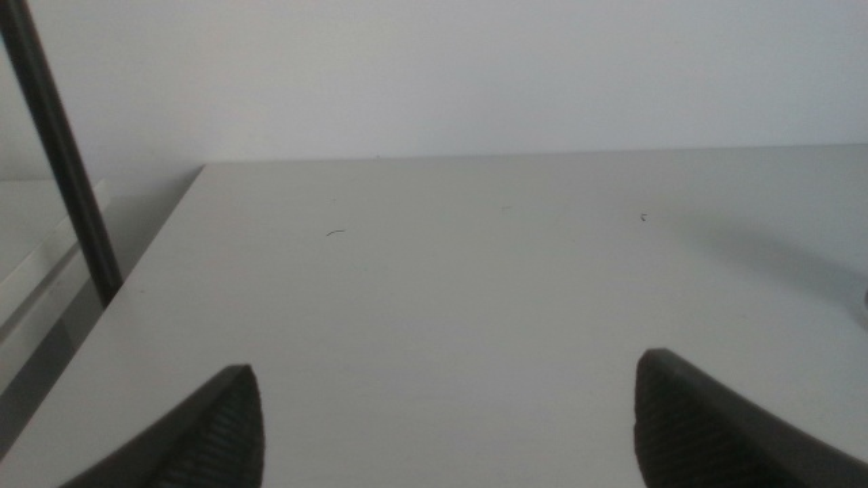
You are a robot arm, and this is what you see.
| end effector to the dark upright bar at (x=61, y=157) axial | 0.299 metres |
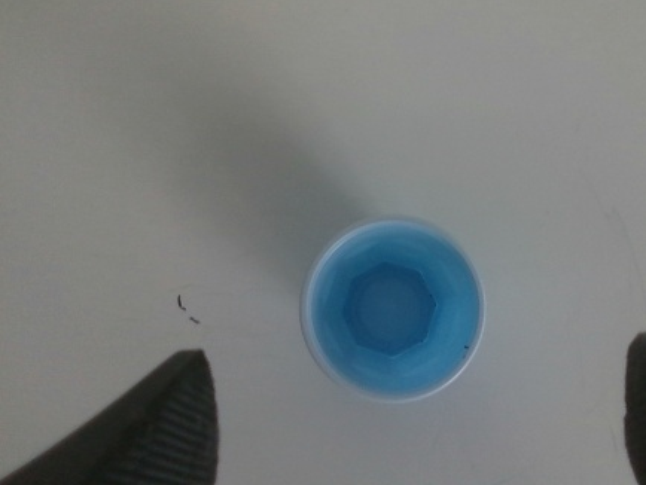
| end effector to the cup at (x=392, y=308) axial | 0.200 metres |
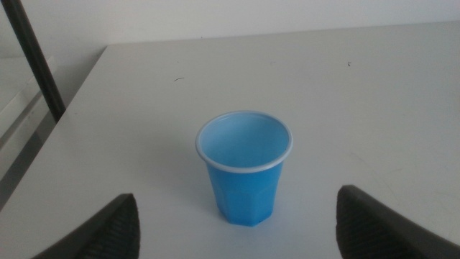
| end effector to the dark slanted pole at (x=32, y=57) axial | 0.306 metres |
